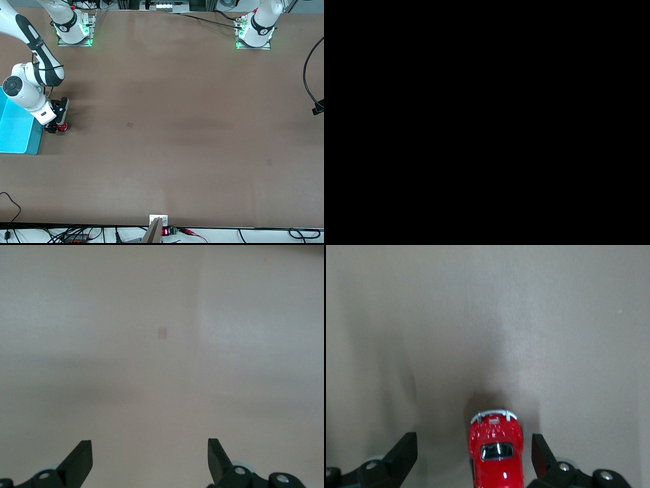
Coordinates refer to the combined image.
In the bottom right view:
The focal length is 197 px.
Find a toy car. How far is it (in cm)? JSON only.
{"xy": [496, 450], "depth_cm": 13.8}
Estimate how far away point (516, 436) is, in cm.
14.8
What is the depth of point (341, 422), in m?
0.166
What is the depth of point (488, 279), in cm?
16.2
